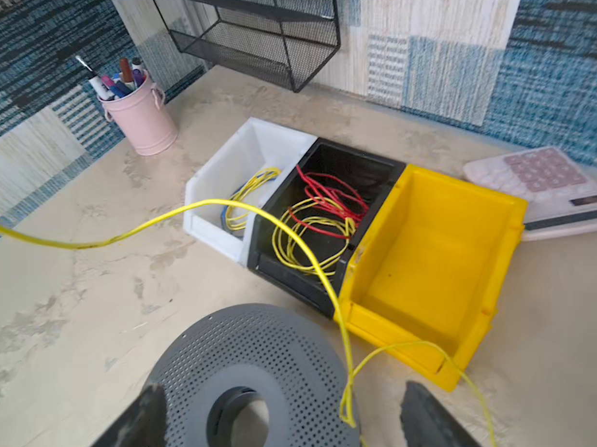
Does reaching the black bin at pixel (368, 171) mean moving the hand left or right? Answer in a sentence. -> Compared with the jaws, the black bin at pixel (368, 171) is off to the right.
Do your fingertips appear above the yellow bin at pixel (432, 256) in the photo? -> No.
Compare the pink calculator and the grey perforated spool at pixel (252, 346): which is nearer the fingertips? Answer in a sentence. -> Considering the pink calculator and the grey perforated spool at pixel (252, 346), the one nearest the gripper tips turns out to be the grey perforated spool.
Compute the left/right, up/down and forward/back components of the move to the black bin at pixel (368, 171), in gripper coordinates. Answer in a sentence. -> In the end effector's own frame, reaching the black bin at pixel (368, 171) takes a move of 11 cm to the right, 4 cm down and 33 cm forward.
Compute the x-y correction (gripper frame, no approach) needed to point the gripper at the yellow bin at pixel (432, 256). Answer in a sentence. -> The in-plane displacement from the gripper axis to the yellow bin at pixel (432, 256) amounts to 18 cm to the right and 12 cm down.
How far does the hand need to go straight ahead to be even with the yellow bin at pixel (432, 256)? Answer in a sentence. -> Ignoring sideways offset, the yellow bin at pixel (432, 256) is ahead of the fingertips along the approach axis by 26 cm.
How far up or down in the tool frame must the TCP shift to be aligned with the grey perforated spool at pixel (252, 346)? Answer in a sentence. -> For the arm to point straight at the grey perforated spool at pixel (252, 346), its up/down shift in gripper coordinates is 15 cm down.
